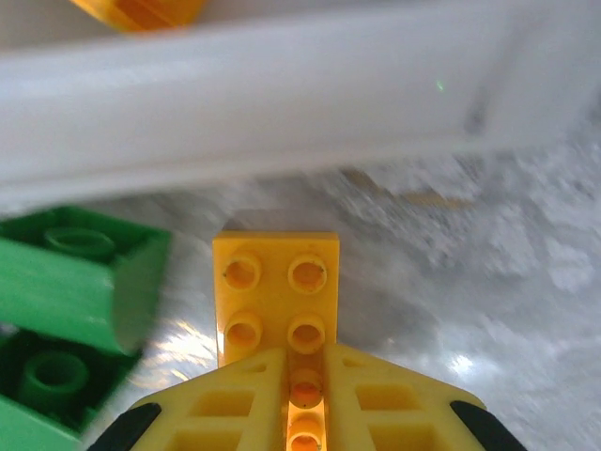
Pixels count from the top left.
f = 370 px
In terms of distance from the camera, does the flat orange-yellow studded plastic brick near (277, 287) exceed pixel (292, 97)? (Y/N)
Y
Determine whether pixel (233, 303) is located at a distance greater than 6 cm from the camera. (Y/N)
Y
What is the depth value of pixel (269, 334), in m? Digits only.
0.092
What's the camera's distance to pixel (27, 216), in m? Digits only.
0.085
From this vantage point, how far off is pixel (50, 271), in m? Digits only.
0.071
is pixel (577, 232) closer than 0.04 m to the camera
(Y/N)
N
